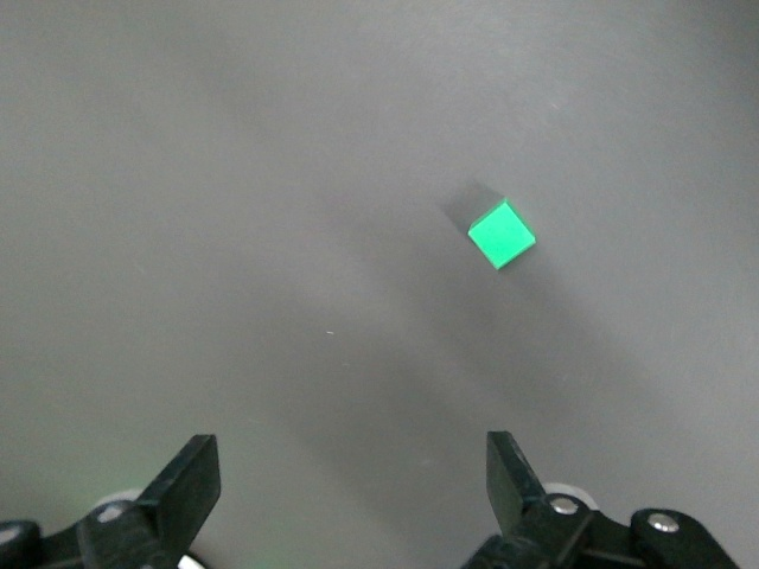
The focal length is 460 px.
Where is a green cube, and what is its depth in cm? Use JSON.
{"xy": [502, 236], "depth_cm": 33.6}
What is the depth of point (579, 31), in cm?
30.9
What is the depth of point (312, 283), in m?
0.414
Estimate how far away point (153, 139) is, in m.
0.407
